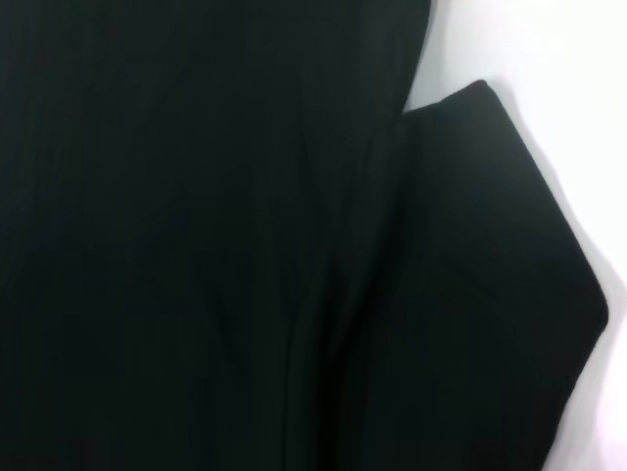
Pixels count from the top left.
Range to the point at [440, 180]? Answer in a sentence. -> I'd say 24.9 cm.
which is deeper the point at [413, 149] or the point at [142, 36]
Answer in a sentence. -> It's the point at [142, 36].
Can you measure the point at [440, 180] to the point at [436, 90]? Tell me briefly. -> About 4.1 cm.
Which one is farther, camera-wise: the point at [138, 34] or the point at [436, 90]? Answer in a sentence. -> I'd go with the point at [138, 34].
